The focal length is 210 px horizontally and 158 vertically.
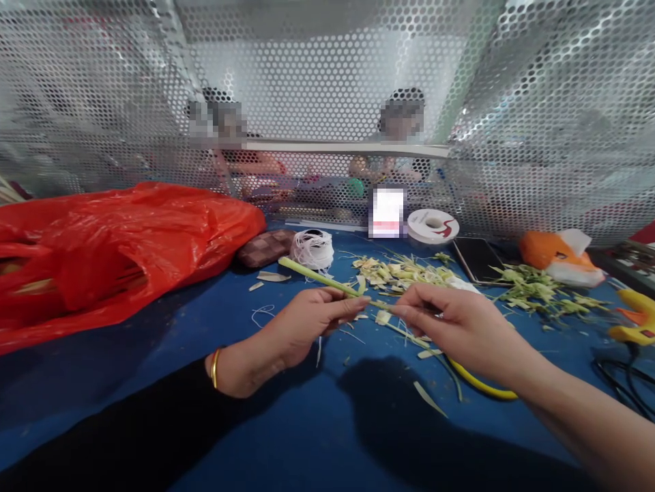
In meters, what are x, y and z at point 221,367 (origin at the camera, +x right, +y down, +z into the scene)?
(-0.088, 0.133, 0.175)

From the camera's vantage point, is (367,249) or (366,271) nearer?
(366,271)

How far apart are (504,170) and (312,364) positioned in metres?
0.557

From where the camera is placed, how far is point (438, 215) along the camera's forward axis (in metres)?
0.487

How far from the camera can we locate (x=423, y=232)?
46.7 cm

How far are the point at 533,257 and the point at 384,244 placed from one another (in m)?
0.291

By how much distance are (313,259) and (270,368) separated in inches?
8.84

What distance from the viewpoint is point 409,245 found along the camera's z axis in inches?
19.83

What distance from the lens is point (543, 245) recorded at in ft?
1.378

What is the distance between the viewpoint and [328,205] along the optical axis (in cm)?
60.8

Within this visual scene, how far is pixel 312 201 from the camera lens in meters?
0.618

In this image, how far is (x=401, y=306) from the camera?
20.8 centimetres

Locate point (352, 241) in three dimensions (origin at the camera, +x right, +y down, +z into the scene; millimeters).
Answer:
(63, -15, 524)

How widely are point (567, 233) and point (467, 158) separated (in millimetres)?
277

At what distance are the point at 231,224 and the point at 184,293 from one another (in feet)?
0.594

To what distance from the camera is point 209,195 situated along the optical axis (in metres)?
0.480

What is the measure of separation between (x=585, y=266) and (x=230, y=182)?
2.467 feet

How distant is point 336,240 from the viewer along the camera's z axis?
535mm

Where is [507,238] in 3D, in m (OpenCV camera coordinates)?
(0.457, -0.025, 0.533)
